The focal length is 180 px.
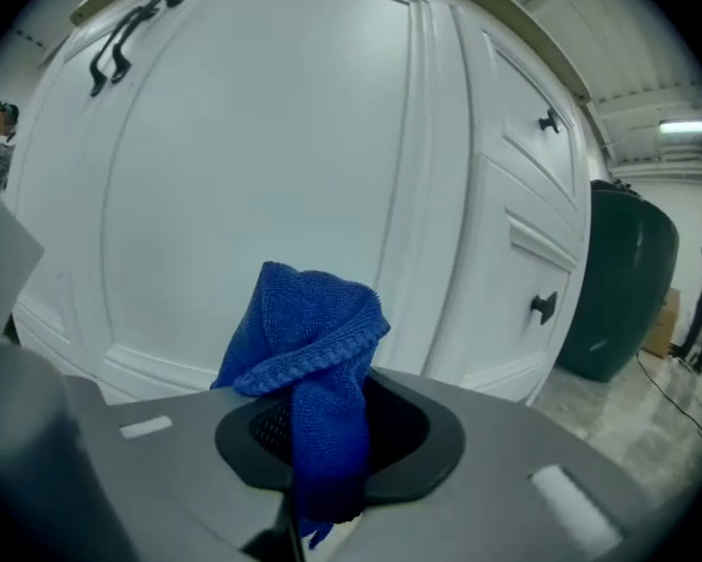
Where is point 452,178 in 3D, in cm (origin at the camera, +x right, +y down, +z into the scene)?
(6.2, -6.2, 9.4)

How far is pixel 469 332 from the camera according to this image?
120mm

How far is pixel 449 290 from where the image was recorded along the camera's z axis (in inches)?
4.29

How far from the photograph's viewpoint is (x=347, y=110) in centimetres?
7.5

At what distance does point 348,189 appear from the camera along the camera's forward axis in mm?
86

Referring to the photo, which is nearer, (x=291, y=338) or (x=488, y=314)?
(x=291, y=338)

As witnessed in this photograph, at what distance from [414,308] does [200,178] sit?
140 millimetres

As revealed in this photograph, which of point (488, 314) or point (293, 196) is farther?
point (488, 314)

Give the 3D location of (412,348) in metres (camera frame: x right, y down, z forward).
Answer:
(0.041, 0.045, 0.115)

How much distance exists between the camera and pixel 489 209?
101 millimetres

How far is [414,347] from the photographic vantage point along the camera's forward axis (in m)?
0.115

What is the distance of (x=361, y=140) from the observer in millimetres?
81

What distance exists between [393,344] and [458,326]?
49 millimetres

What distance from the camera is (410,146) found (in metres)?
0.086

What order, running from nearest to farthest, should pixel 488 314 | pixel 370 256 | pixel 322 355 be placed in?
pixel 322 355, pixel 370 256, pixel 488 314

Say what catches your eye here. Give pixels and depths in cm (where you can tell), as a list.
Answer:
- dark green bin (614, 282)
- blue cloth (310, 366): 7.3 cm

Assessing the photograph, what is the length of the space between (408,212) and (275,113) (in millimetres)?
89

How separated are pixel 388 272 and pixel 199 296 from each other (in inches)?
4.16
